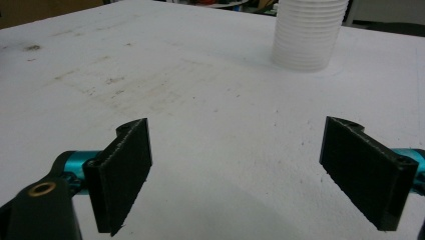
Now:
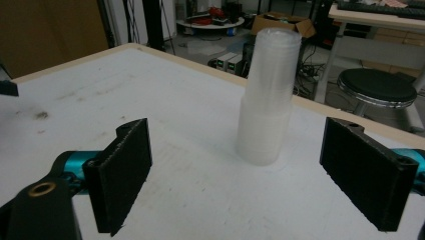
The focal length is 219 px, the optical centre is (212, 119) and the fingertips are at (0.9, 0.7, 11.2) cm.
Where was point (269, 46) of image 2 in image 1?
out of view
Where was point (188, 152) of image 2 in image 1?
[212, 66]
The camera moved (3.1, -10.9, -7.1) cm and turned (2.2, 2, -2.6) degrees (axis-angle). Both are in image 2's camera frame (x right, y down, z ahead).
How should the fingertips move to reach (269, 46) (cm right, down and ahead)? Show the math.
In image 1: out of view, so can't triangulate
Depth by eye ≈ 23.6 cm
Right of the camera = (x − centre x) × depth / focal length = (269 − 212) × 23.6 / 219 = 6.1 cm
Down from the camera = (y − centre y) × depth / focal length = (46 − 119) × 23.6 / 219 = -7.9 cm
Offset = (right, down, depth) − fingertips = (6.1, -7.9, 23.6) − (0.9, 0.7, 11.2) = (5.2, -8.6, 12.4) cm
Between the fingers? no
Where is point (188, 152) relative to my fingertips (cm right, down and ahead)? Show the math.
In image 1: (212, 66)
Lens distortion: small
With the camera's turn undone = (212, 66) rotated by (-2.2, -2, 2.6) degrees = (207, 75)
Parallax in y = 75 − 152 = -77 px
Pixels from centre = 75 − 119 = -44 px
Depth = (focal length × move down − pixels from centre × move ahead) / parallax = (219 × (-10.9) − (-44) × (-7.1)) / (-77) = (-2387.1 − 312.4) / (-77) = -2699.5 / (-77) = 35.1 cm
Right of the camera = (x − centre x) × depth / focal length = (188 − 212) × 35.1 / 219 = -3.8 cm
Down from the camera = (y − centre y) × depth / focal length = (152 − 119) × 35.1 / 219 = 5.3 cm
Offset = (right, down, depth) − fingertips = (-3.8, 5.3, 35.1) − (0.9, 0.7, 11.2) = (-4.7, 4.6, 23.9) cm
Between the fingers? no
